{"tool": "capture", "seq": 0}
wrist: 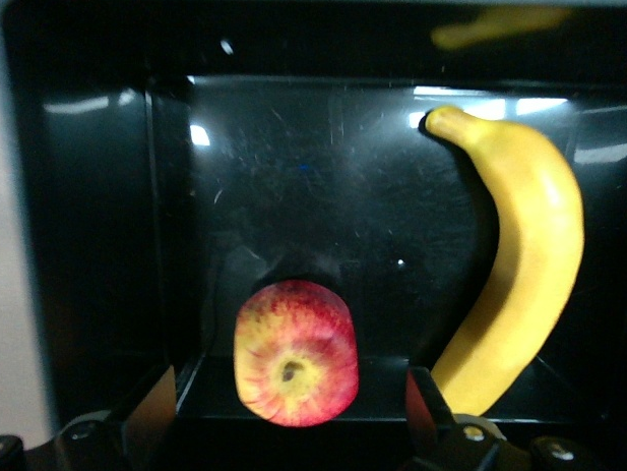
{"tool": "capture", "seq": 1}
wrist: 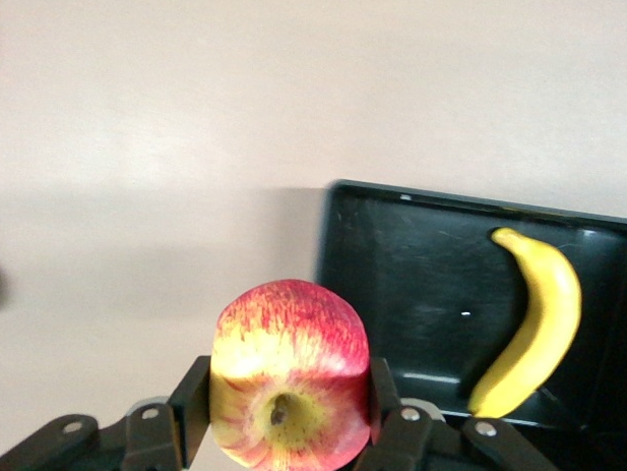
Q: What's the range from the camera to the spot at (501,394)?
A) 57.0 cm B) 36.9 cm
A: B)
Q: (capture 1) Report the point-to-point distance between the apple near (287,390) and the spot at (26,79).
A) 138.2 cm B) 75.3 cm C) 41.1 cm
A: C)
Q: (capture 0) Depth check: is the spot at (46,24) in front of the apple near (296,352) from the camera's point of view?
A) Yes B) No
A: A)
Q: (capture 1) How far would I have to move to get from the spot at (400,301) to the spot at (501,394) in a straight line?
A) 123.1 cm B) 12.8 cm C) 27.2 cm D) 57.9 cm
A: B)
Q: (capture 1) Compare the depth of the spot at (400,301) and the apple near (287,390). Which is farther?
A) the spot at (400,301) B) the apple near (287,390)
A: A)
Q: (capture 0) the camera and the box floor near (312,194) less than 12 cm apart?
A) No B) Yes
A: A)
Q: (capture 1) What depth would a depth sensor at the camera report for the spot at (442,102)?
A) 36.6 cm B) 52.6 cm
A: A)
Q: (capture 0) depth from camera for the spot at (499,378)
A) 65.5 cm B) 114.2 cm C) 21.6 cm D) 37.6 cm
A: C)
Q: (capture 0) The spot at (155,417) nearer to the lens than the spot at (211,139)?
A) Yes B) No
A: A)
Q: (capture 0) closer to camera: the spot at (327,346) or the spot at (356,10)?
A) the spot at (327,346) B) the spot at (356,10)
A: B)
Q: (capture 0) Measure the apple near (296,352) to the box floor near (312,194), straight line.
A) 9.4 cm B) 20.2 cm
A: A)
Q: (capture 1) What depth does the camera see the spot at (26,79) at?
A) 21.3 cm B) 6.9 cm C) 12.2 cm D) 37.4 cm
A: D)
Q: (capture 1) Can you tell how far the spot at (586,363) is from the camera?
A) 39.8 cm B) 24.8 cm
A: A)
